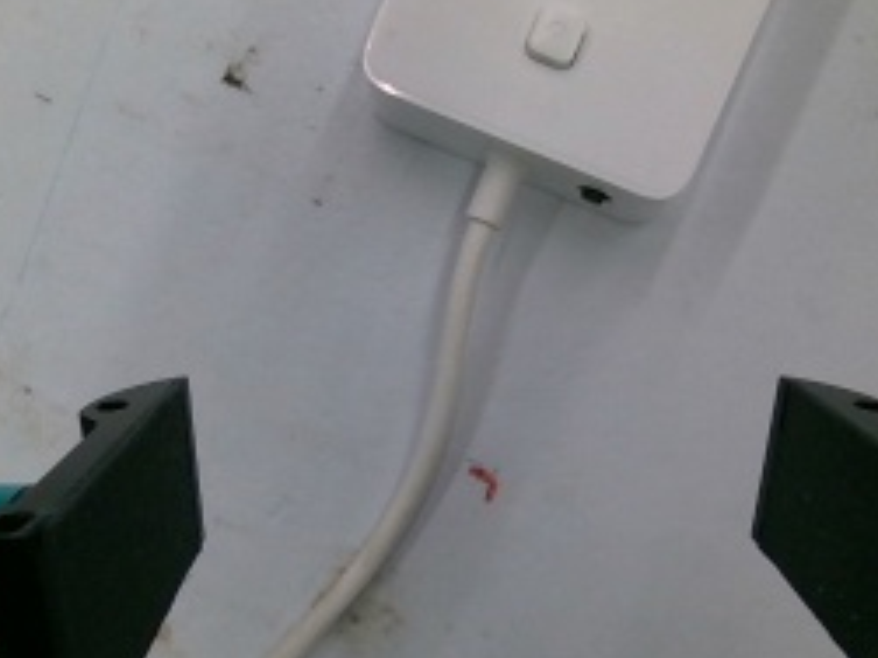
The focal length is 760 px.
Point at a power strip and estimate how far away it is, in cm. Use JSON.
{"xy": [575, 78], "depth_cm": 18.1}
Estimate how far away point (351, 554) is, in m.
0.224
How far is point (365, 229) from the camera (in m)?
0.217
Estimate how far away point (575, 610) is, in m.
0.220
